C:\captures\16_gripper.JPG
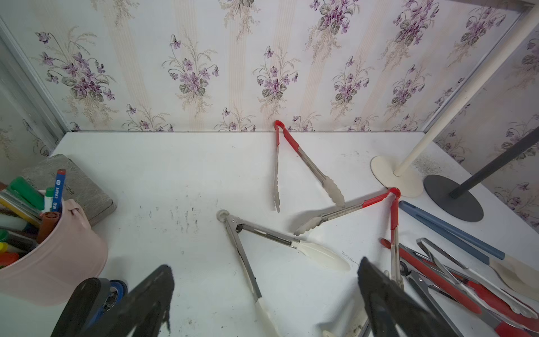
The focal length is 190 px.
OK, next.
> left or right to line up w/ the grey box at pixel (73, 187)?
left
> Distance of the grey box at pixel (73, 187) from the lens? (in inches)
approximately 12.7 inches
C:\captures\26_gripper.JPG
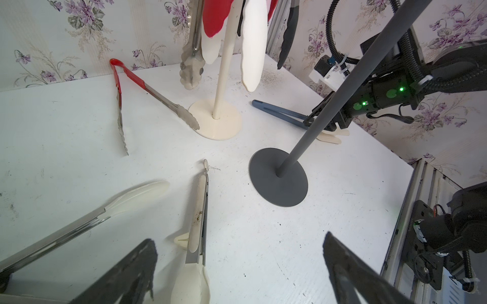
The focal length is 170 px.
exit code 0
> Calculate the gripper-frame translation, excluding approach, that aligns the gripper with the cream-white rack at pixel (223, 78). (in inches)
left 1.3 inches / up 2.0 inches
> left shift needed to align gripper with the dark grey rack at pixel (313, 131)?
no
